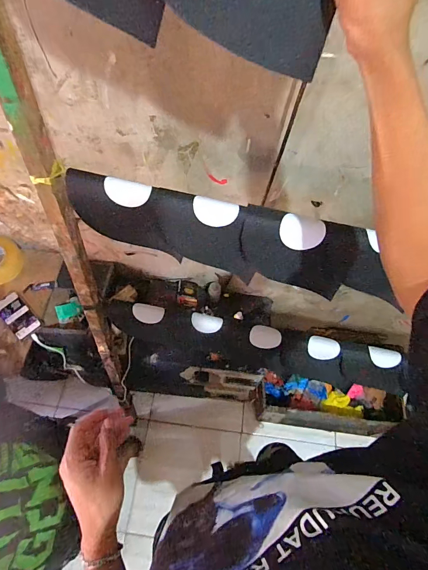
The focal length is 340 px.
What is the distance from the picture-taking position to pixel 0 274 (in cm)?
104.9

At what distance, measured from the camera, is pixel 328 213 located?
77.8 cm

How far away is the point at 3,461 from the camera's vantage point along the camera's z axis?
1.914ft

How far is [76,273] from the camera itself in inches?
27.33

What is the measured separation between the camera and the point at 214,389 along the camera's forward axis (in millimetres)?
1281

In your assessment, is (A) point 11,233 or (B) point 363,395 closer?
(A) point 11,233

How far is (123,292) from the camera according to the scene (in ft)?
3.63

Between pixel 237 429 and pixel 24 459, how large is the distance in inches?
38.75

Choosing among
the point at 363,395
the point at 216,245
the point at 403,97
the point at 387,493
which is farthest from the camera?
the point at 363,395

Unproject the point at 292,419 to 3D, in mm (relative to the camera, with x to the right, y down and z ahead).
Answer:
(328, 567, 1440)

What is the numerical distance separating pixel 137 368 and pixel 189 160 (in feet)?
2.26

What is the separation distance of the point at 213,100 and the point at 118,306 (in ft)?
2.17

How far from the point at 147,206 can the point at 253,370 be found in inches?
31.64

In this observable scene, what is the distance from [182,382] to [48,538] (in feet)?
2.01

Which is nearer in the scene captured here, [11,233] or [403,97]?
[403,97]

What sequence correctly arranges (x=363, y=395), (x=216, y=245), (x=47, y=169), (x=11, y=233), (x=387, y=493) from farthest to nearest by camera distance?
(x=363, y=395) → (x=11, y=233) → (x=216, y=245) → (x=47, y=169) → (x=387, y=493)

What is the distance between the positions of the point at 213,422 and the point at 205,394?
23.0 centimetres

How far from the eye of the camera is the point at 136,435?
4.581 feet

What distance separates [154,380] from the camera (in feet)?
3.76

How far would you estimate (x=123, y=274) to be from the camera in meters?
1.10

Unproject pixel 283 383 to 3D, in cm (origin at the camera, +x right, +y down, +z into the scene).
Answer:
(29.1, 41.6, 143.9)

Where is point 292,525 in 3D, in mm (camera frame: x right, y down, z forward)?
(59, 181, 257)

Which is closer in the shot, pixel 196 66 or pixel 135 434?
pixel 196 66
